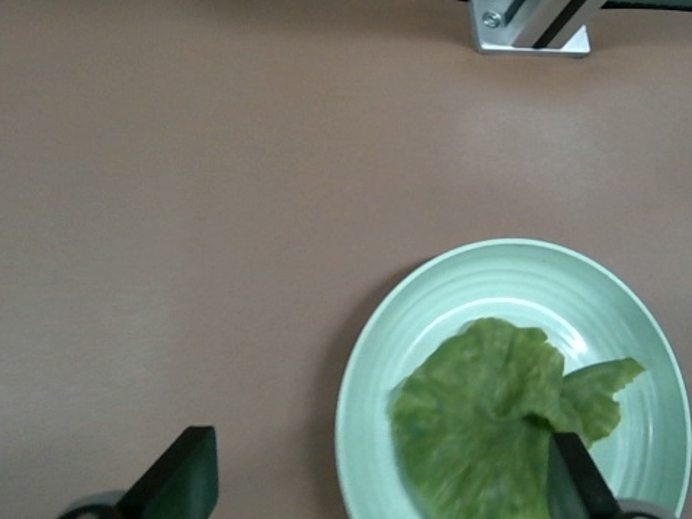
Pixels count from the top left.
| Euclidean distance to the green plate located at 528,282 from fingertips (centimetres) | 18 |
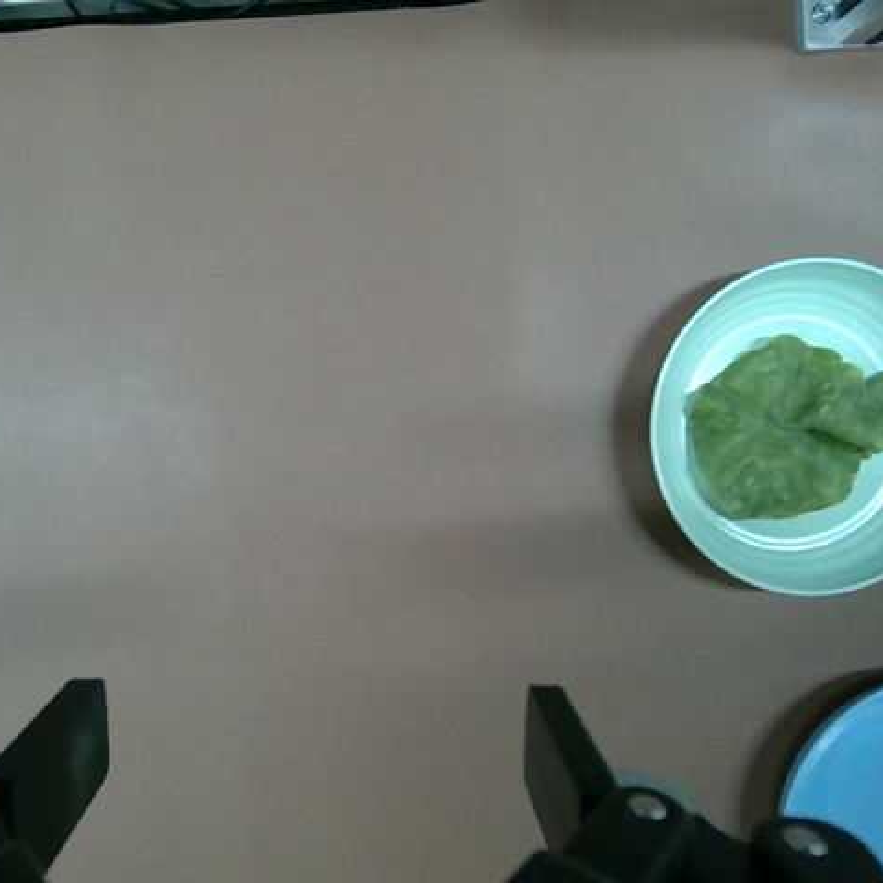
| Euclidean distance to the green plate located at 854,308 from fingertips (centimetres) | 43 |
